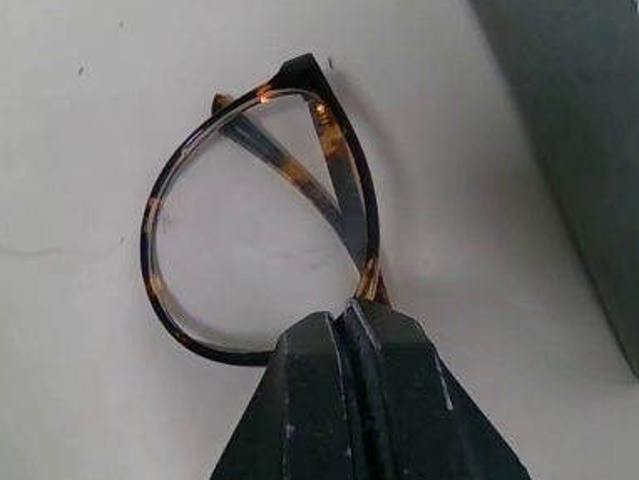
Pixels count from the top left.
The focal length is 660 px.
[INFO] the surface at (311, 248) distance from viewpoint: 13.4 cm
[INFO] the surface at (512, 96) distance from the surface at (311, 248): 5.6 cm
[INFO] Distance (the surface at (437, 420), the surface at (116, 213)): 9.1 cm
[INFO] the surface at (126, 228) vs the surface at (437, 420) depth delta: 6.8 cm
